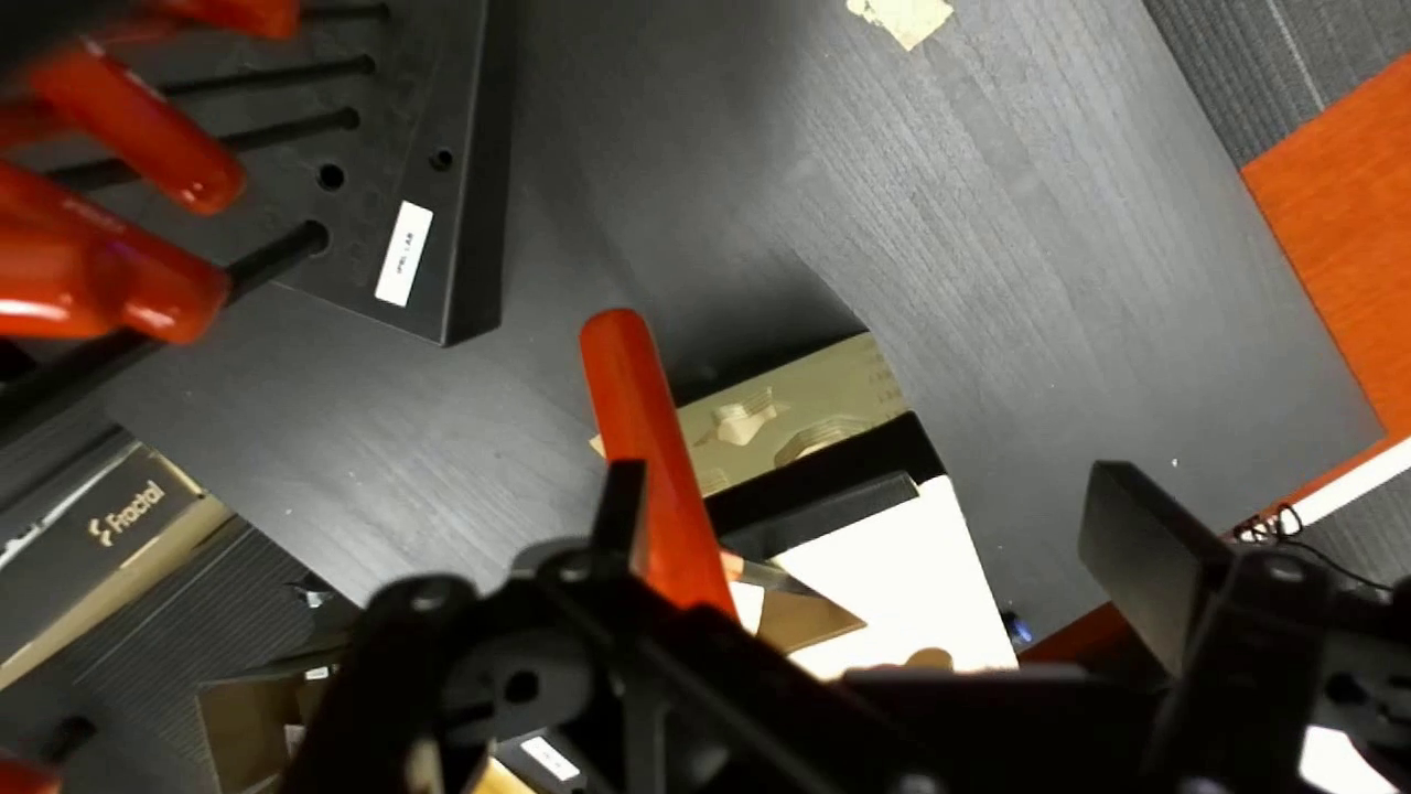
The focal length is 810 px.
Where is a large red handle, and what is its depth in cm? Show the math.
Location: (85, 84)
Edge pixels: (117, 155), (163, 98)
Size in pixels = √((163 − 117)² + (155 − 98)²) = 73 px
True size ≈ 1.4 cm
Depth = focal length × true size ÷ size in pixels = 810 × 1.4 ÷ 73 = 15.5 cm
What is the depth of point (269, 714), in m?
1.21
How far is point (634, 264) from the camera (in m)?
0.39
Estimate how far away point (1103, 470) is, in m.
0.15
